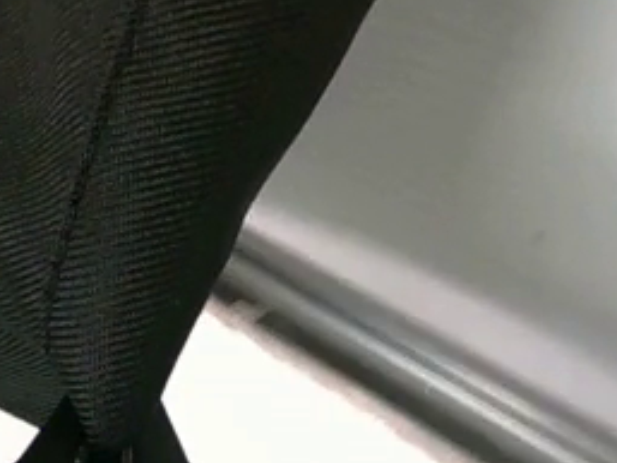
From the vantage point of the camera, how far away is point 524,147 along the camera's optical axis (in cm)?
21.6

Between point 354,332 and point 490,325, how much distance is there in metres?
0.045

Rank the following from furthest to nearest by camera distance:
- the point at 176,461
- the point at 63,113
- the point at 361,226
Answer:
the point at 361,226 → the point at 63,113 → the point at 176,461

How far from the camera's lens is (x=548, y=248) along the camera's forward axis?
0.224 metres

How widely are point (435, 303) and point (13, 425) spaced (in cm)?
27.7

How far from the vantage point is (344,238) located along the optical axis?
26.1 centimetres

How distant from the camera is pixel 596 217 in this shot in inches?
8.40

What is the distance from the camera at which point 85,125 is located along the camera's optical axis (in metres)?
0.126

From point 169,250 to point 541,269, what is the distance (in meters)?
0.127

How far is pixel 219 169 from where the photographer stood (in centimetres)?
12.5

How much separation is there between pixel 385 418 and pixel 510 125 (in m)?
0.100

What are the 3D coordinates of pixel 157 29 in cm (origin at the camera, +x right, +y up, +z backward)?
(-2.0, 2.6, -12.2)

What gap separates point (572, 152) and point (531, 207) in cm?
1.7

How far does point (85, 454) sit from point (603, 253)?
0.143 meters

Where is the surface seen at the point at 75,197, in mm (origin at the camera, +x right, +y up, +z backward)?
(-32, 5, -125)

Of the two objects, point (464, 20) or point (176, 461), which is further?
point (464, 20)

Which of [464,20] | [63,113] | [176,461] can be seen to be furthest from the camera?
[464,20]

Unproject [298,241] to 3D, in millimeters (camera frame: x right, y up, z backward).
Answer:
(-3, -3, -273)

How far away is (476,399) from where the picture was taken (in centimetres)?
25.7

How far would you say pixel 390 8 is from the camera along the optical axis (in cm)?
22.2

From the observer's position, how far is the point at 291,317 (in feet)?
0.946

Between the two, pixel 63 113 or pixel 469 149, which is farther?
pixel 469 149
